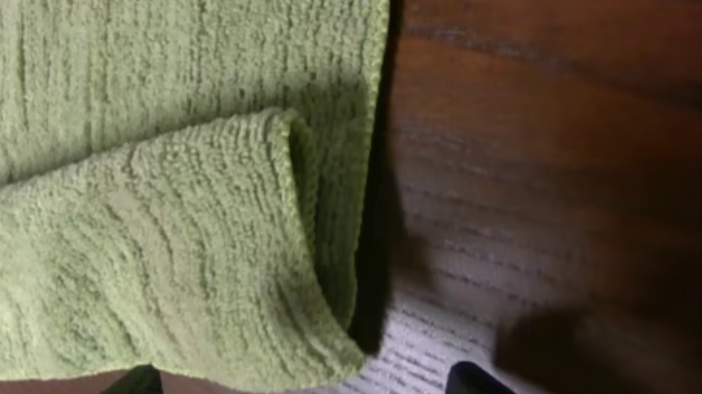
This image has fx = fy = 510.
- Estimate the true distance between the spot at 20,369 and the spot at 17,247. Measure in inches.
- ~3.0 inches.
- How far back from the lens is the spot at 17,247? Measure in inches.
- ~6.6 inches.
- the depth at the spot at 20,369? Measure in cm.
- ~20.8 centimeters.
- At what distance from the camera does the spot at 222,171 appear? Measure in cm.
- ~11.0 centimeters.
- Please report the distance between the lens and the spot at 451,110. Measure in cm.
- ~10.6 centimeters.
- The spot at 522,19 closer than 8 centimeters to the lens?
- No.
